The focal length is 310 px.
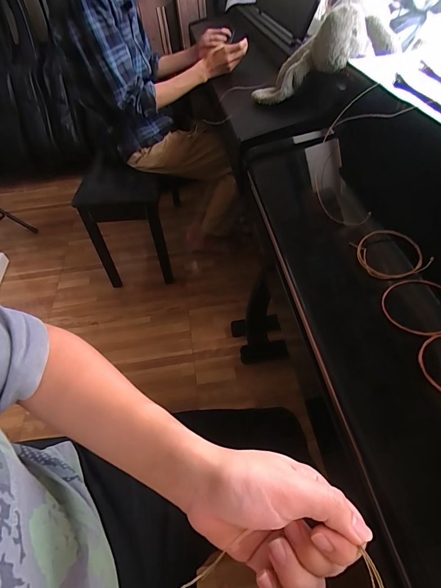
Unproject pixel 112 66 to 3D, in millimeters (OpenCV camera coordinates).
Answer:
(-347, -732, 1039)

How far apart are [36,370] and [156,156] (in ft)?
3.79

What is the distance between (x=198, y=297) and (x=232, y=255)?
13.01 inches

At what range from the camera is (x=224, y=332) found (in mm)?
1290

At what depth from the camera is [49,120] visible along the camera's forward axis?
7.348 ft

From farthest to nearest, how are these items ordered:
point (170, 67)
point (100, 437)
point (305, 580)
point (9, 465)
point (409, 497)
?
1. point (170, 67)
2. point (409, 497)
3. point (100, 437)
4. point (9, 465)
5. point (305, 580)

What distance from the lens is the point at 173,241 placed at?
1703mm

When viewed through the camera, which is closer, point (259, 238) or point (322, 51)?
point (322, 51)

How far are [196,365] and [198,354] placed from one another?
0.04 meters

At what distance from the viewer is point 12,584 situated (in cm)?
19.4

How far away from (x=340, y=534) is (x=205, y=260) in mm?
1468

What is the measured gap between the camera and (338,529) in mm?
179

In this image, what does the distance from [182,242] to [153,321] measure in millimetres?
489

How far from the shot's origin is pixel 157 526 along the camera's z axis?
1.187 ft

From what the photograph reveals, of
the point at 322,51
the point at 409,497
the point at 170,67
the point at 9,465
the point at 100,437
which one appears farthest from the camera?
the point at 170,67

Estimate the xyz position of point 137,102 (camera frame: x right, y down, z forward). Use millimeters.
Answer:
(-283, -651, 1094)

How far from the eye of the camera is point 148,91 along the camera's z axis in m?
1.11

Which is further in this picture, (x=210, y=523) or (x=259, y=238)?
(x=259, y=238)

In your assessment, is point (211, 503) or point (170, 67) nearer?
point (211, 503)

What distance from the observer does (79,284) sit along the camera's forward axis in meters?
1.57

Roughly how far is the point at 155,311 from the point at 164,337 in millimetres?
134

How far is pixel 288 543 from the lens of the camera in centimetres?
19.2

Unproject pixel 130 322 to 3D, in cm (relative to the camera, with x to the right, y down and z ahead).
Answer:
(-39.5, 12.9, 138.3)
